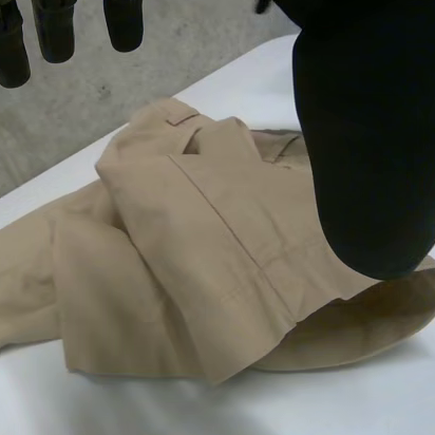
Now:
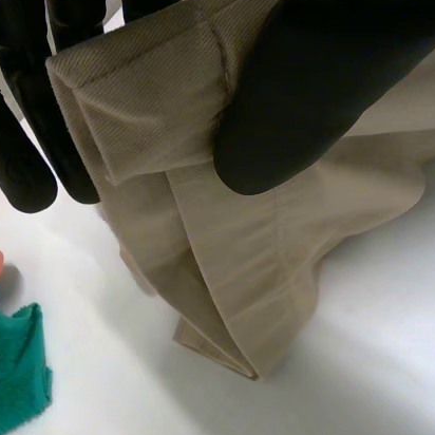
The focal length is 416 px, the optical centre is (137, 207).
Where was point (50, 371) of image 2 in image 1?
out of view
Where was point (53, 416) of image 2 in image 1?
out of view
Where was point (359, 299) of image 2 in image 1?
out of view
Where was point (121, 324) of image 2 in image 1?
out of view
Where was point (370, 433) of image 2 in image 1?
out of view
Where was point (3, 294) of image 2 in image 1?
out of view
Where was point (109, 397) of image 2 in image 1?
out of view
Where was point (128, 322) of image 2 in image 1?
out of view
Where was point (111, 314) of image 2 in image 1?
out of view
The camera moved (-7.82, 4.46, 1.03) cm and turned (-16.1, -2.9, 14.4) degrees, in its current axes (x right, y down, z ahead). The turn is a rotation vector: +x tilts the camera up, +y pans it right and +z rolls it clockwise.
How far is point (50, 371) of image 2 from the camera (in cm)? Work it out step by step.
In image 1: out of view, so can't triangulate
Depth by eye ≈ 30.2 cm
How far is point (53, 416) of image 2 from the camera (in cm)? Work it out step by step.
In image 1: out of view, so can't triangulate
Depth by eye ≈ 27.7 cm
